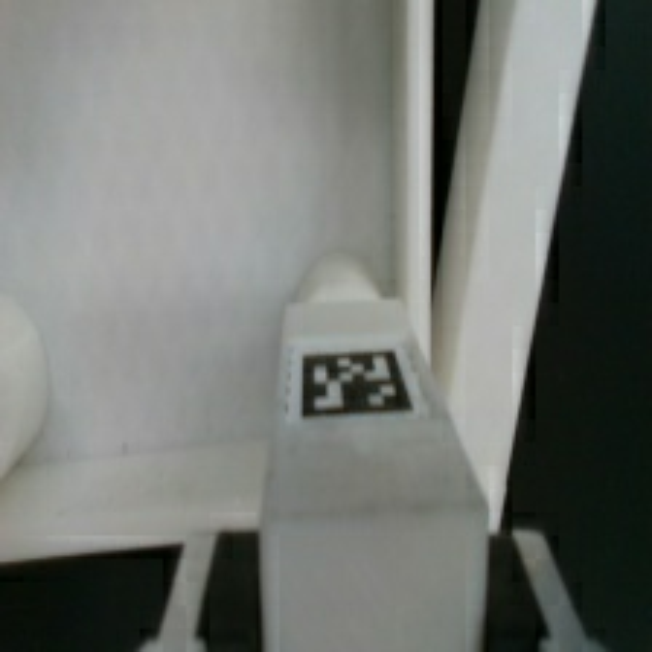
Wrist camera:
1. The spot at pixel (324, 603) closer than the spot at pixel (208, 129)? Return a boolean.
true
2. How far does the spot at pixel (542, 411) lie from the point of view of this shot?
16.2 cm
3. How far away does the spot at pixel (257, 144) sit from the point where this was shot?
14.5 cm
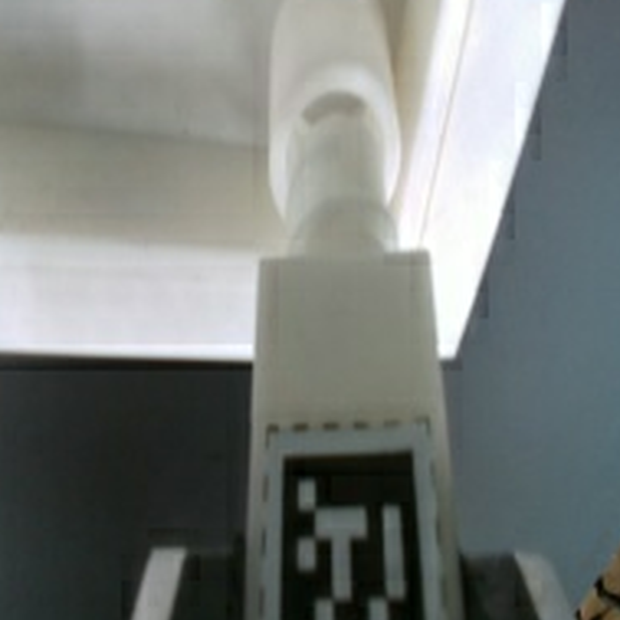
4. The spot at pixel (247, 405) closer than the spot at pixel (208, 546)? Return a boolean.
true
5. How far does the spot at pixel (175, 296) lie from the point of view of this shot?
14.7 cm
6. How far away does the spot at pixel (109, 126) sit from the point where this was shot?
15.3 cm
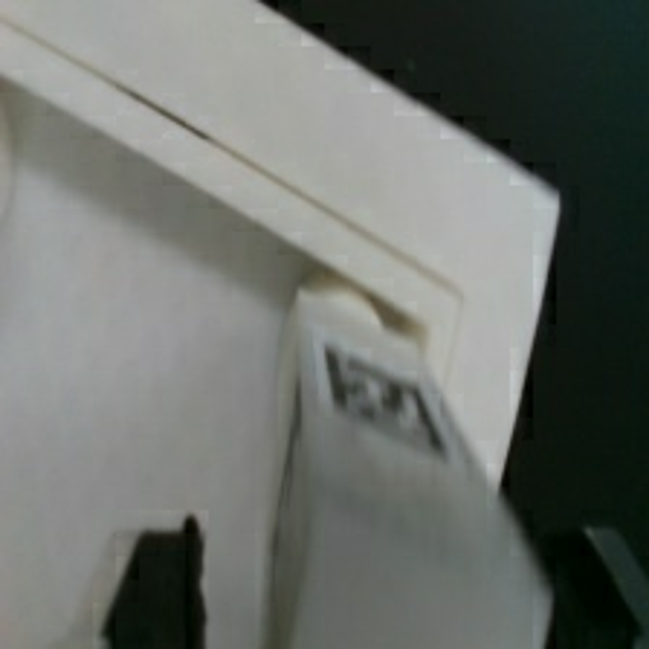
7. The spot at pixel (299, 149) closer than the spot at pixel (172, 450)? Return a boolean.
true
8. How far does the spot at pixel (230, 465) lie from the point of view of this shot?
14.8 cm
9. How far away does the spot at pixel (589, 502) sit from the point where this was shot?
16.2 cm
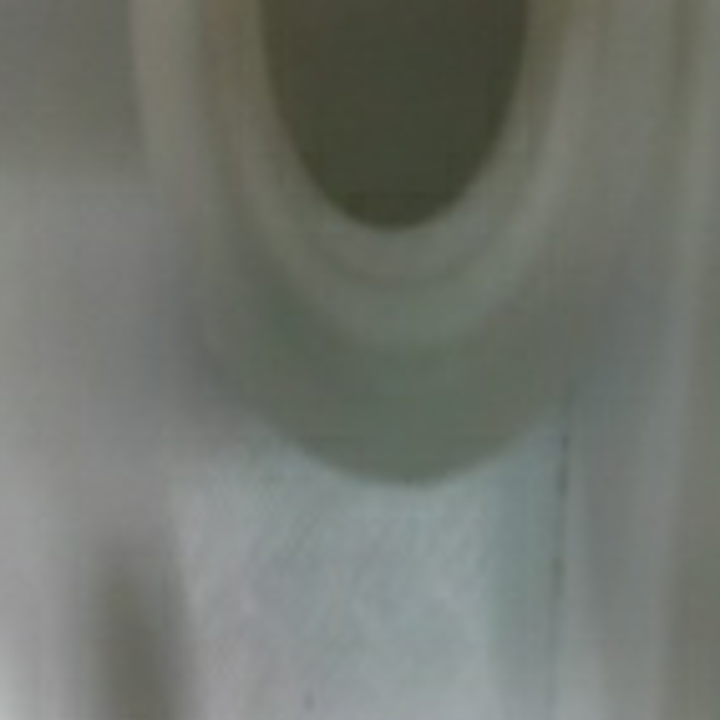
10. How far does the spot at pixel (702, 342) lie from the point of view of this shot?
8.1 cm
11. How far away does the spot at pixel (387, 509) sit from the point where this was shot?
9.3 cm
